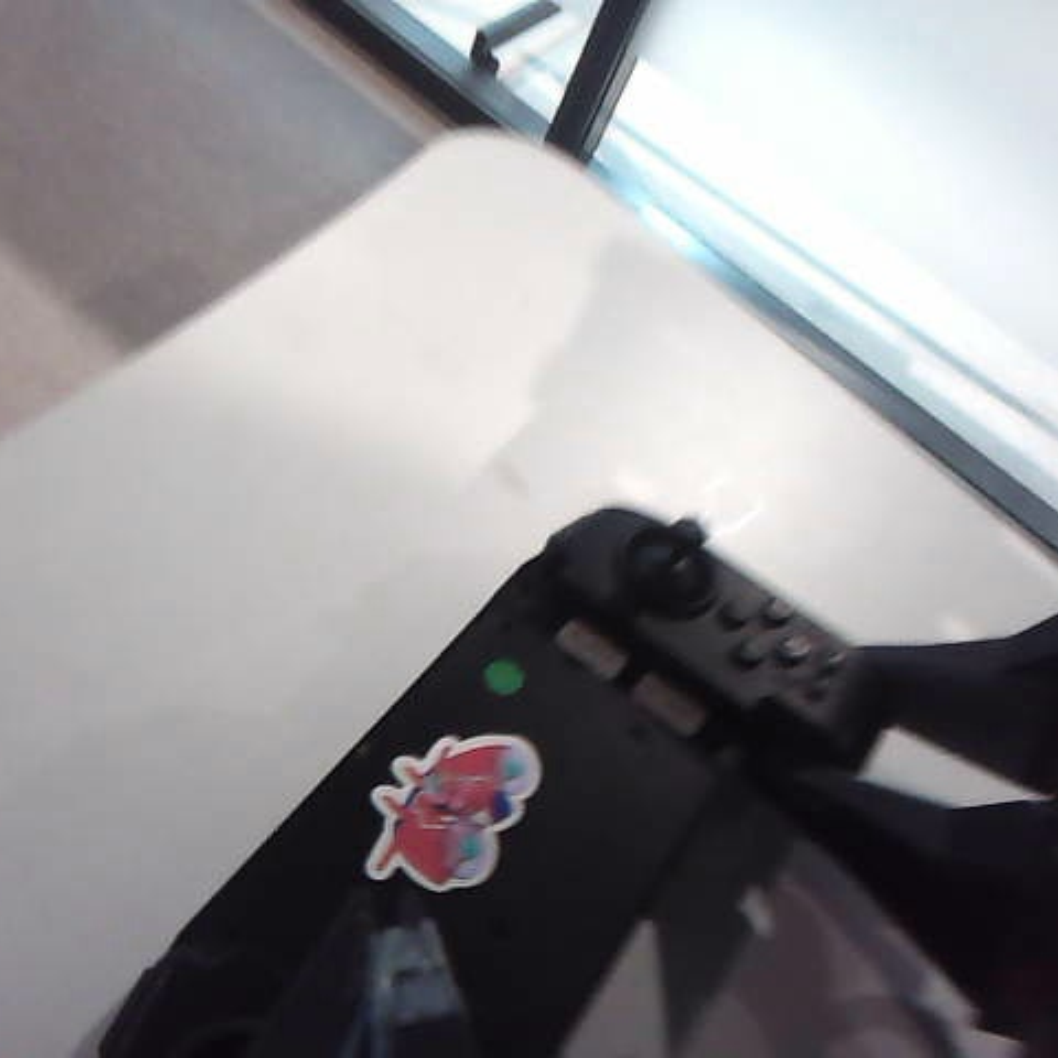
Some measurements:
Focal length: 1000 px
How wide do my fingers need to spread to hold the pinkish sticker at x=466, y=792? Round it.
Looks like 4 cm.
